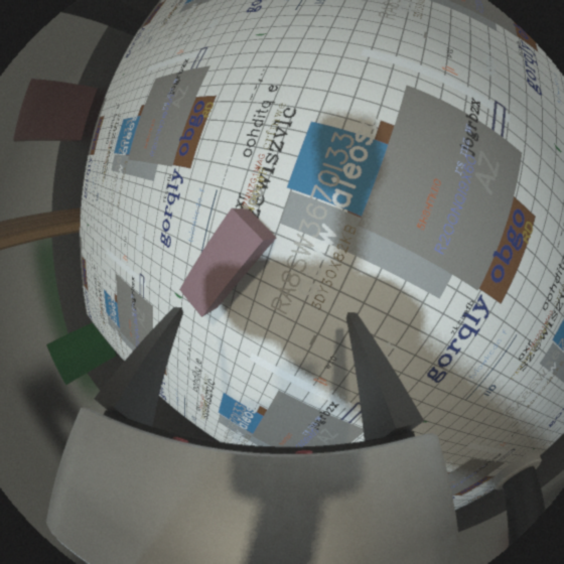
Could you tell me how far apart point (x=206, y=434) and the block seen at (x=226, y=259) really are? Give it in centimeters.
200.6 centimeters
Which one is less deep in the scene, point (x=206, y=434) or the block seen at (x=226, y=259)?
The block seen at (x=226, y=259)
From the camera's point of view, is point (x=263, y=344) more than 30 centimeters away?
No
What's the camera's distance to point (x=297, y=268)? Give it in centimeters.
15.1 centimeters
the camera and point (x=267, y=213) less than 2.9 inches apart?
No
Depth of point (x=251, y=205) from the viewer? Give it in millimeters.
151 millimeters
